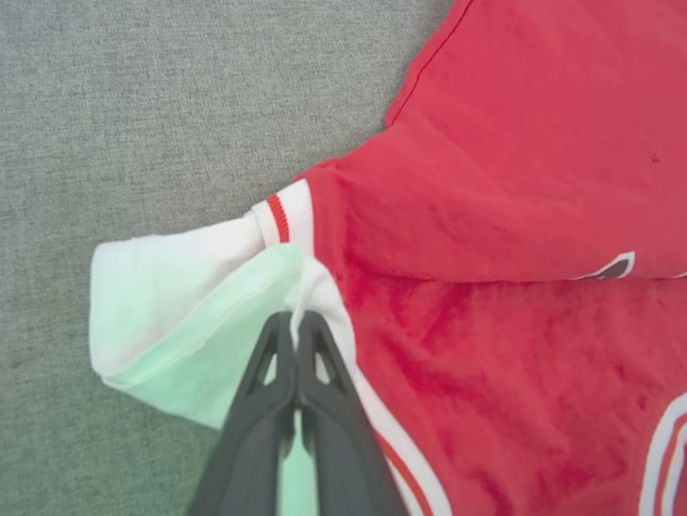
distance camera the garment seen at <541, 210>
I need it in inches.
5.7 inches
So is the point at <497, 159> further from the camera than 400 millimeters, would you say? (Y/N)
N
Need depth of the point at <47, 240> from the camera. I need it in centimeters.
13.1 centimeters
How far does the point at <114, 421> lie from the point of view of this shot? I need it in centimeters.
12.5 centimeters
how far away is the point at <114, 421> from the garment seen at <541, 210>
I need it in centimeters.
14.4 centimeters
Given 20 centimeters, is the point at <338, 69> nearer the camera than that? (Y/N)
Y
